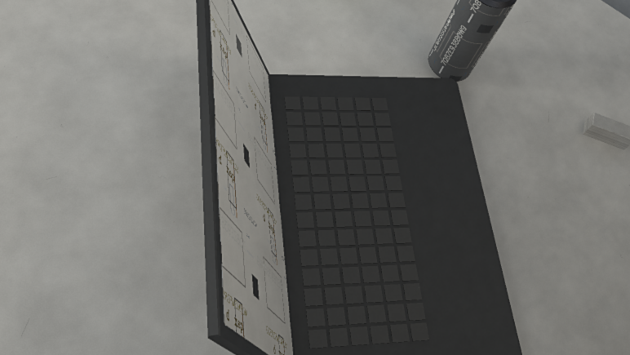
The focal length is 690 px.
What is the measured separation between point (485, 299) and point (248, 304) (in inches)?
10.74

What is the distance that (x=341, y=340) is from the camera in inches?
24.12

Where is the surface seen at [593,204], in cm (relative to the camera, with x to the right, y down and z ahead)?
(30.4, 2.9, 74.5)

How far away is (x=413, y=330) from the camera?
629 millimetres

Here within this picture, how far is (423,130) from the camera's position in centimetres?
73.5

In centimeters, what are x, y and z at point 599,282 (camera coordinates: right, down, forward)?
(29.2, 10.8, 70.2)

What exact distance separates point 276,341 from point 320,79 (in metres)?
0.309

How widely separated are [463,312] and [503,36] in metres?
0.365

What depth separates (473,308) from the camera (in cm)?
65.0

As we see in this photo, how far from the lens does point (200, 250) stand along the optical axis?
64.2 centimetres

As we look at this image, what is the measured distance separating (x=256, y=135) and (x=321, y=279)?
146 mm

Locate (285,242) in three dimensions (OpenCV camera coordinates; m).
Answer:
(-0.028, 0.061, 0.647)

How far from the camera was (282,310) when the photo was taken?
58.5 cm

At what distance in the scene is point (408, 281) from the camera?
651 millimetres

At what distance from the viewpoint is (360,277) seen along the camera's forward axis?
2.115 feet

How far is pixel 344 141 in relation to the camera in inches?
27.95

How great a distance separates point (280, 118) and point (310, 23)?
14.5 centimetres

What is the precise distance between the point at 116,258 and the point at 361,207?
0.234m
